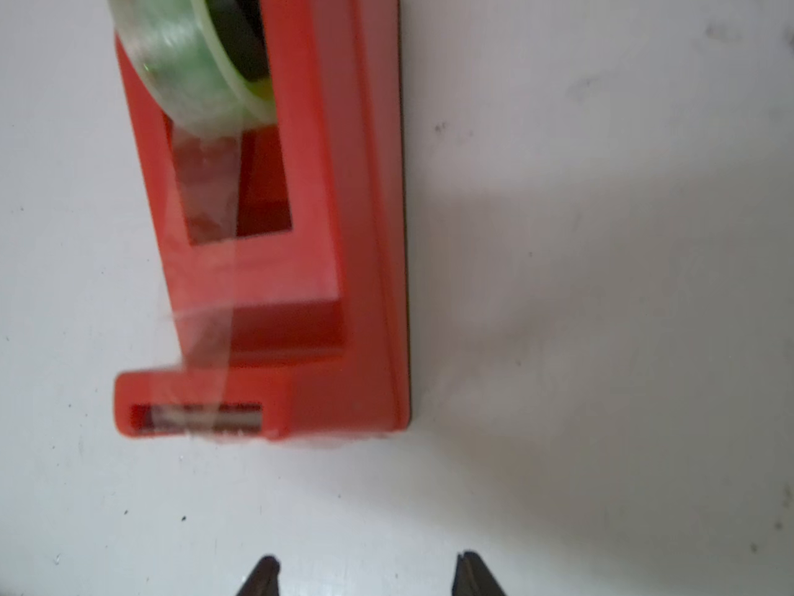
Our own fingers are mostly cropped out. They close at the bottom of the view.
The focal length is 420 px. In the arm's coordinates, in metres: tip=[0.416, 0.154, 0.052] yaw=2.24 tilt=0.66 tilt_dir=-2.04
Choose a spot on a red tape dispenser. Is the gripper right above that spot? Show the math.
Red tape dispenser: at (258, 70)
Where the gripper would land: (399, 529)
Gap right in the image ≈ -0.020 m
Gap up in the image ≈ 0.110 m
Image right, in the arm's axes = (cos(yaw), sin(yaw)) = (cos(2.24), sin(2.24)) = (-0.620, 0.784)
Image up, in the arm's axes = (-sin(yaw), cos(yaw)) = (-0.784, -0.620)
Move = gap right × image right + gap up × image up = -0.020 × (-0.620, 0.784) + 0.110 × (-0.784, -0.620) = (-0.074, -0.084) m
Target = tip + move = (0.416, 0.154) + (-0.074, -0.084) = (0.342, 0.070) m
Length of the move = √((-0.074)² + (-0.084)²) = 0.112 m
Lined up (within 0.02 m)? 0.112 ≥ 0.02, so no
